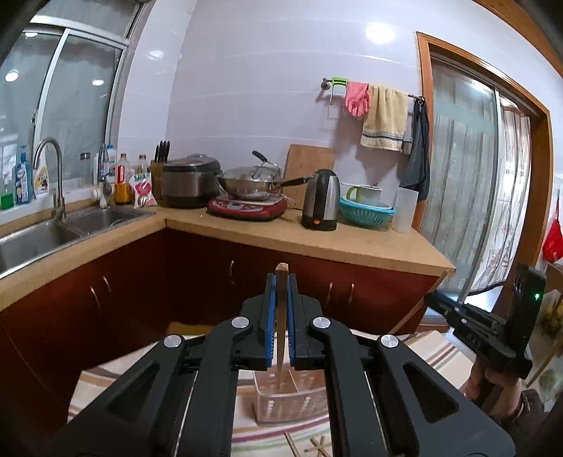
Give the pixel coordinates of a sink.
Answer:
(53,232)

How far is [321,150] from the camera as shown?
1.112 metres

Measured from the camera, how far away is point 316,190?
780mm

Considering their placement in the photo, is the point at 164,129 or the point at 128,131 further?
the point at 164,129

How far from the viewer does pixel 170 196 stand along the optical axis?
90.5 centimetres

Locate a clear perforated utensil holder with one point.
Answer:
[296, 404]

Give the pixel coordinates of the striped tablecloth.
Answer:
(106,380)

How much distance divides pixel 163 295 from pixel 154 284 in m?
0.091

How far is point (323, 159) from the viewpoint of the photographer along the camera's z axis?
3.648 feet

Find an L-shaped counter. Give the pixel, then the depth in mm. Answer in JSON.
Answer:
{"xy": [317, 239], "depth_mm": 733}

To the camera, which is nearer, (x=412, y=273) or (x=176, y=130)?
(x=412, y=273)

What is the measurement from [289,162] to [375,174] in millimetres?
484

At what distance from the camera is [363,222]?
92.7 cm

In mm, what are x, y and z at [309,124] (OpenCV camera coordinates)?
(151, -575, 1112)

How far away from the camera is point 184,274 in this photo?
0.860 meters

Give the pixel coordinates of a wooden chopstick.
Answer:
(280,316)

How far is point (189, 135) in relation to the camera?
129.2cm

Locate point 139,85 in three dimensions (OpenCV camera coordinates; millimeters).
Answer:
(-917, -909, 945)

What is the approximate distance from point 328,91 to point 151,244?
1.172 metres

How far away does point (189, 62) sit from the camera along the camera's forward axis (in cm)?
115.4

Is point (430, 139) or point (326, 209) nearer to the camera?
point (326, 209)

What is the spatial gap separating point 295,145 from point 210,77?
793 mm
